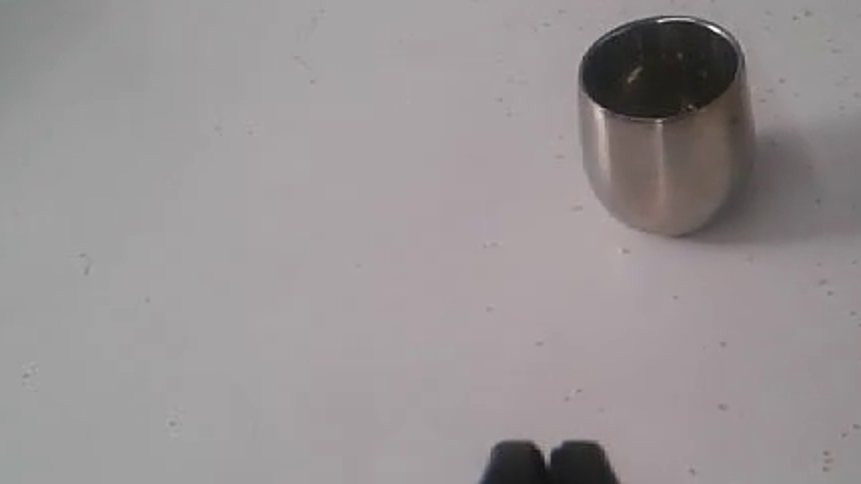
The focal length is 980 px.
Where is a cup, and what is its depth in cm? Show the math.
Pixel: (647, 131)
Endpoints: (665, 17), (665, 235)
Span in the image = 235 - 17 = 218 px
Real span ≈ 9.2 cm
Distance = focal length × real span / span in the image = 980 × 9.2 / 218 = 41.4 cm
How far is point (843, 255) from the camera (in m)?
0.413
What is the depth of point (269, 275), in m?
0.465
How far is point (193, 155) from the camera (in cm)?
53.7
